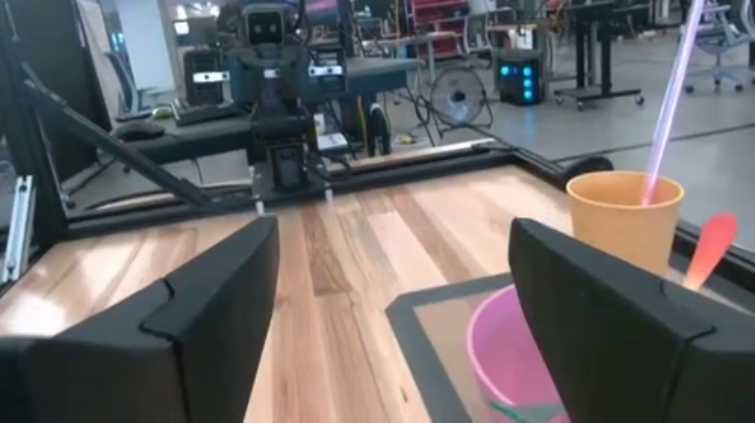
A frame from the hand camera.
Operator: what's the forward distance to the cup from the fingertips along the gripper's pointing direction
Robot: 0.226 m
Operator: Where is the slim purple utensil at (x=669, y=106) left-right relative to the gripper fingers, and how far?
Robot: right 0.245 m
Operator: What's the fingertip-to-target distance if the target is the pink translucent utensil at (x=719, y=228)?
Robot: 0.308 m
Operator: Find the left/right offset of the cup relative to the tips of the gripper.
Robot: right 0.194 m
Operator: How far must you still advance to be level with the slim purple utensil at (x=669, y=106)?
Robot: 0.284 m
